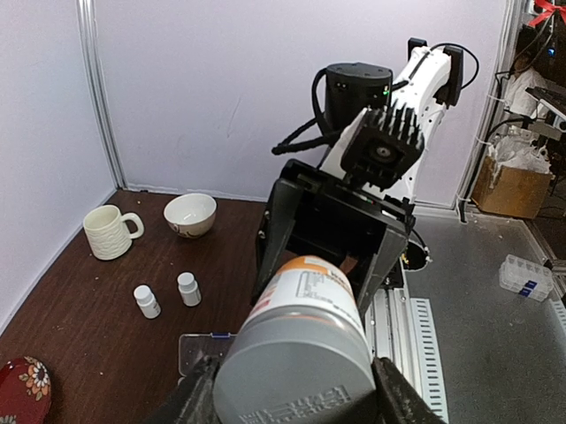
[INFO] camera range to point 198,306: 20 inches
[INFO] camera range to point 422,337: 18 inches
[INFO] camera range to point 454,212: 29 inches
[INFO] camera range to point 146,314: 18 inches
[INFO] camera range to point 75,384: 14 inches
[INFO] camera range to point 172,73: 25 inches
